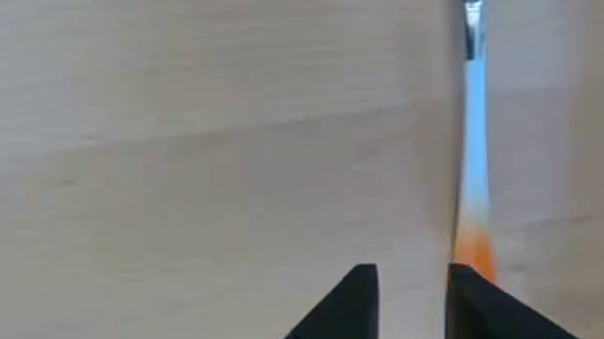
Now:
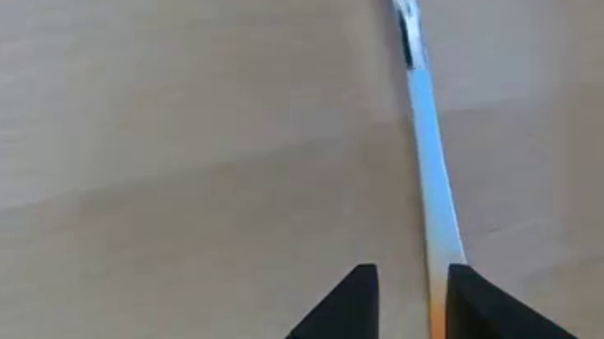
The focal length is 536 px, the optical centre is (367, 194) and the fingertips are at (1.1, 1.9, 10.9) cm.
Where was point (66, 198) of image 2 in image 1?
[171, 138]
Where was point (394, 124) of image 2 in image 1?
[447, 102]
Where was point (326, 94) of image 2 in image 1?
[398, 73]
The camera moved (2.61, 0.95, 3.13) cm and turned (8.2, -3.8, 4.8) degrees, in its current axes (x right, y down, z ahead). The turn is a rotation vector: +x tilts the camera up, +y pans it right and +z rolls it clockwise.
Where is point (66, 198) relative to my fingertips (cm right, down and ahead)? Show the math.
Same point in image 1: (171, 138)
Lens distortion: small
Without the rotation = (171, 138) rotated by (-8.2, 3.8, -4.8) degrees = (210, 230)
Parallax in x = 210 − 66 = 144 px
Pixels from centre = 210 − 367 = -157 px
Depth = (focal length × move right − pixels from centre × move ahead) ÷ parallax = (536 × 2.61 − (-157) × 3.13) ÷ 144 = (1398.96 − (-491.41)) ÷ 144 = 1890.37 ÷ 144 = 13.1 cm
Right of the camera = (x − centre x) × depth ÷ focal length = (66 − 367) × 13.1 ÷ 536 = -7.4 cm
Down from the camera = (y − centre y) × depth ÷ focal length = (198 − 194) × 13.1 ÷ 536 = 0.1 cm
From the fingertips = (right, down, depth) − fingertips = (-7.4, 0.1, 13.1) − (1.1, 1.9, 10.9) = (-8.5, -1.8, 2.2) cm
Would closing now pinch that exact spot? no
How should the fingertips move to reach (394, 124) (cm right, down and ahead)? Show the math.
Same point in image 1: (447, 102)
Lens distortion: small
Without the rotation = (447, 102) rotated by (-8.2, 3.8, -4.8) degrees = (477, 171)
Parallax in x = 477 − 394 = 83 px
Pixels from centre = 477 − 367 = 110 px
Depth = (focal length × move right − pixels from centre × move ahead) ÷ parallax = (536 × 2.61 − 110 × 3.13) ÷ 83 = (1398.96 − 344.3) ÷ 83 = 1054.66 ÷ 83 = 12.7 cm
Right of the camera = (x − centre x) × depth ÷ focal length = (394 − 367) × 12.7 ÷ 536 = 0.6 cm
Down from the camera = (y − centre y) × depth ÷ focal length = (124 − 194) × 12.7 ÷ 536 = -1.7 cm
From the fingertips = (right, down, depth) − fingertips = (0.6, -1.7, 12.7) − (1.1, 1.9, 10.9) = (-0.5, -3.6, 1.8) cm
Would closing now pinch that exact spot? no
